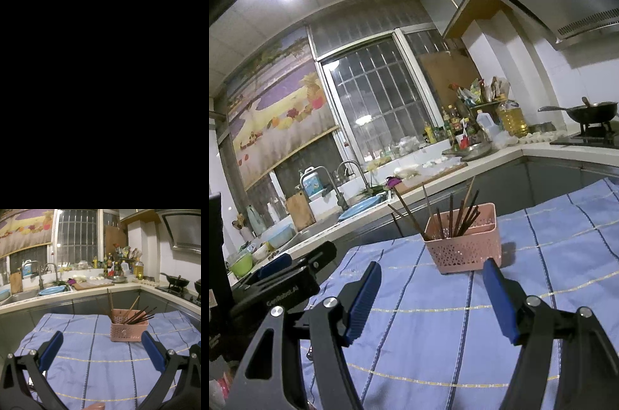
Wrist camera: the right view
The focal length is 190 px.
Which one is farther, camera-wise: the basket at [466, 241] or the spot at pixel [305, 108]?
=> The spot at pixel [305, 108] is deeper.
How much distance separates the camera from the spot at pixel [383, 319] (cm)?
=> That's 37.8 cm.
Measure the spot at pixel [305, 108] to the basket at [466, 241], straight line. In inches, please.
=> About 60.6 in apart.
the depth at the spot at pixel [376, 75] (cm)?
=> 139.8 cm, roughly.
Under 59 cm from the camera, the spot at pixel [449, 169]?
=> No
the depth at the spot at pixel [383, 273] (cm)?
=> It's 54.2 cm away.
